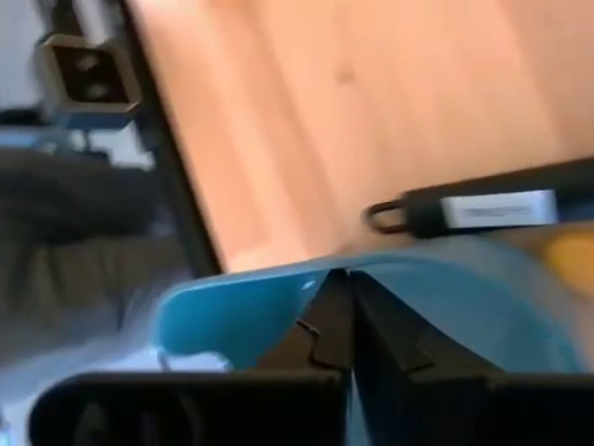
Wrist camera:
(1) Where along the depth axis is the point at (319, 240), counting from the camera?
Solution: ~198 millimetres.
(2) I want the one farther from the camera, the point at (426, 337) or the point at (53, 52).
Solution: The point at (53, 52).
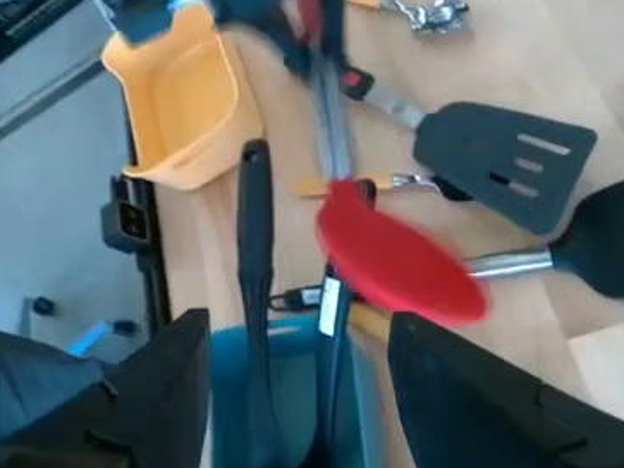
(3) Where along the depth axis is the point at (243, 9), counting from the camera?
Solution: ~275 millimetres.
(4) I want the one farther from the camera, the point at (215, 436) or the point at (523, 387).
Solution: The point at (215, 436).
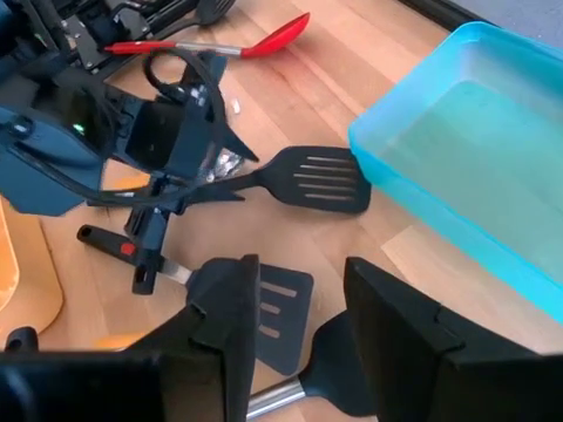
(5) Where along the depth axis is the point at (38, 100), counting from the camera?
Solution: ~225 millimetres.
(6) I want the one farther from the camera, the point at (177, 277) or the point at (314, 24).
Solution: The point at (314, 24).
